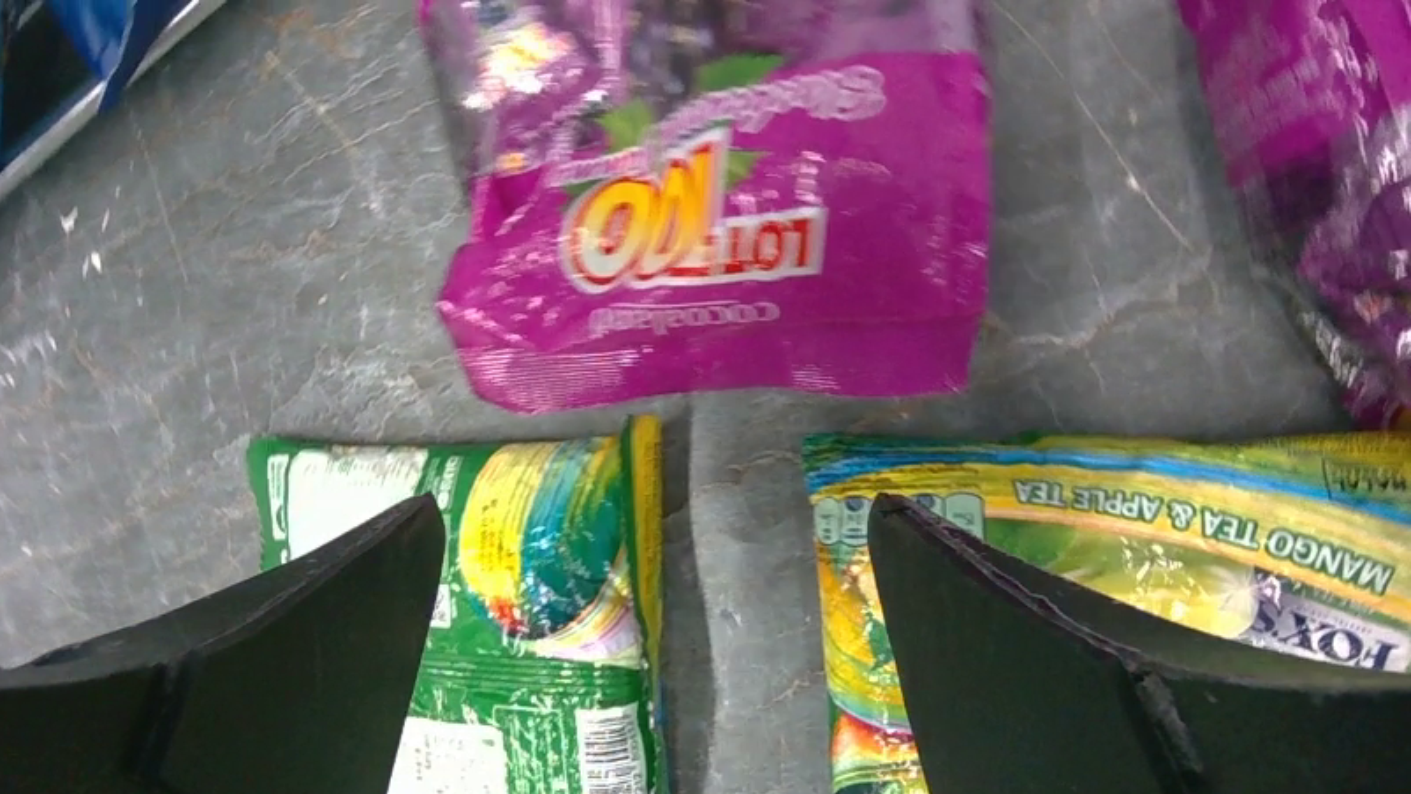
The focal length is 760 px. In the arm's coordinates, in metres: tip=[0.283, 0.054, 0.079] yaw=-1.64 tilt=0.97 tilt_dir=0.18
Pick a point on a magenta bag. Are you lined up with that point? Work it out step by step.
Magenta bag: pixel (723, 166)
Where the gripper would land, going straight down: (742, 494)
Gap right in the picture ≈ 0.013 m (measured in the arm's xy plane; from this camera angle, the point appears left of the landing spot)
Gap up in the picture ≈ 0.069 m
Picture right, in the arm's axes = (cos(yaw), sin(yaw)) = (cos(-1.64), sin(-1.64)) = (-0.069, -0.998)
Picture up, in the arm's axes = (-sin(yaw), cos(yaw)) = (0.998, -0.069)
Move = gap right · picture right + gap up · picture up = 0.013 · (-0.069, -0.998) + 0.069 · (0.998, -0.069) = (0.068, -0.018) m
New position = tip + move = (0.283, 0.054) + (0.068, -0.018) = (0.351, 0.036) m
Distance to move = √(0.068² + (-0.018)²) = 0.070 m
Lined up (within 0.02 m)? 0.070 ≥ 0.02, so no
